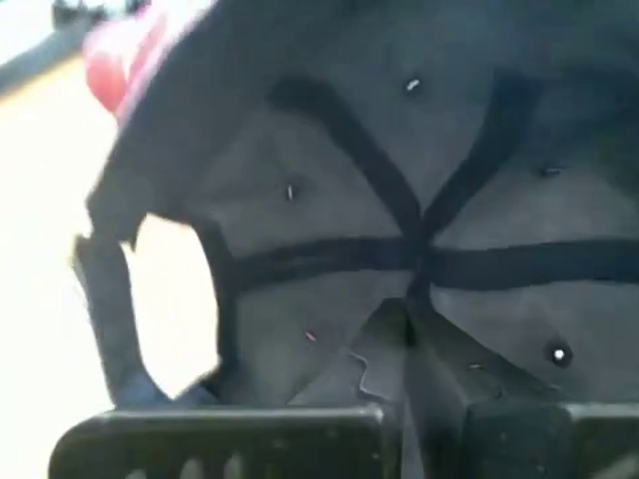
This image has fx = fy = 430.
If I'm looking through this camera, how far away is the spot at column 382, row 261? Use a full sentence.
The spot at column 382, row 261 is at a depth of 5.3 inches.
When you look at this photo, can you tell me which of the two, the spot at column 45, row 294 or the spot at column 9, row 40, is positioned farther away from the camera that took it? Use a full sentence.
Between the spot at column 45, row 294 and the spot at column 9, row 40, the one lying at greater depth is the spot at column 9, row 40.
Compute the norm of the vector from the spot at column 382, row 261 to the spot at column 601, row 143. Use a full sentence.
The distance of the spot at column 382, row 261 from the spot at column 601, row 143 is about 2.8 inches.
Measure the spot at column 13, row 374 to the spot at column 9, row 40, straight line. Use a full sentence.
The distance separating the spot at column 13, row 374 and the spot at column 9, row 40 is roughly 17.5 inches.
Would you say the spot at column 601, row 143 or the spot at column 212, row 232 is farther from the camera? Use a full sentence.
As for the spot at column 601, row 143 and the spot at column 212, row 232, the farther away is the spot at column 212, row 232.
Out of the spot at column 13, row 374 and the spot at column 325, row 133, which one is the farther away? Use a full sentence.
Out of the spot at column 13, row 374 and the spot at column 325, row 133, the one further from the camera is the spot at column 13, row 374.
how far between the spot at column 45, row 294 and the spot at column 325, row 133
Use a full sentence.
The segment joining the spot at column 45, row 294 and the spot at column 325, row 133 has a length of 13.0 inches.
